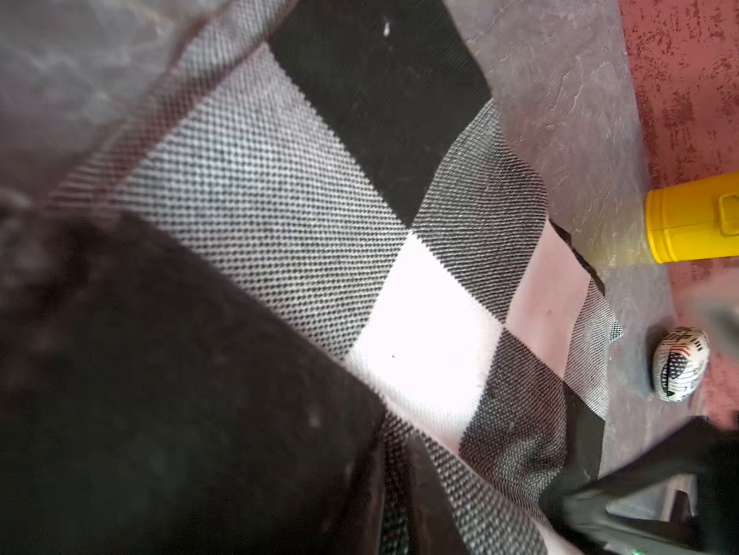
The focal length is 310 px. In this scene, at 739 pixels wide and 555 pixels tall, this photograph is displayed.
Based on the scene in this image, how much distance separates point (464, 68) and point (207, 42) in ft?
0.384

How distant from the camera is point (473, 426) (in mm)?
141

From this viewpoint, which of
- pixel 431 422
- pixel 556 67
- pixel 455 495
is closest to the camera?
pixel 455 495

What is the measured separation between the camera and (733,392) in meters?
0.441

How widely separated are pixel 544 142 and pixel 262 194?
0.222 m

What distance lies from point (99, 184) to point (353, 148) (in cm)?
7.0

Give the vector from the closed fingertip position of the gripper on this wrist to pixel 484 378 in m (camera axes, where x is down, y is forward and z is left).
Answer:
(-0.004, 0.052, -0.047)

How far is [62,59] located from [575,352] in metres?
0.269

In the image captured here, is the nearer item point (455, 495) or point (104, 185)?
point (104, 185)

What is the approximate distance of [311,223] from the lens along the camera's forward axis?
0.333ft

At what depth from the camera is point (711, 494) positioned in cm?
13.3

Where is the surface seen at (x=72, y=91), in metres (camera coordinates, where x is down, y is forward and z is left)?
(-0.044, 0.085, 0.075)

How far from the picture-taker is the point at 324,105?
0.105 meters

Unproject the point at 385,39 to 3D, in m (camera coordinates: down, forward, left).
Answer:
(-0.087, 0.120, -0.007)

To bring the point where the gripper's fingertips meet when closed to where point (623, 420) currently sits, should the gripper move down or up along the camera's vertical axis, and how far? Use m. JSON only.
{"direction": "down", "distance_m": 0.077}

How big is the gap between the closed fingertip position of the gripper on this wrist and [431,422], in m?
0.036

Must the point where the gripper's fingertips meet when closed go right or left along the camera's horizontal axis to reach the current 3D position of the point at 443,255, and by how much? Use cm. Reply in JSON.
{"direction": "right", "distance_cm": 2.4}

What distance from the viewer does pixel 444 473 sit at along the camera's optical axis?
0.102 m

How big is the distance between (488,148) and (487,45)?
0.078m

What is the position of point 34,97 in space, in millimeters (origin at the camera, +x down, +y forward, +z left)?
(-40, 81, 80)

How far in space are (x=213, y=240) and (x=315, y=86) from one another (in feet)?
0.187

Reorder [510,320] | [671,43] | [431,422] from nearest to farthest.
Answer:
[431,422] → [510,320] → [671,43]

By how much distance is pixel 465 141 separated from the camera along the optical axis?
0.148 meters

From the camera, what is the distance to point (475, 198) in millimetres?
149

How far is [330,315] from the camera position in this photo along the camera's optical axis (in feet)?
0.346

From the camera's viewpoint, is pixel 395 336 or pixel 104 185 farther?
pixel 395 336

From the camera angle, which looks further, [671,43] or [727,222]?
[671,43]
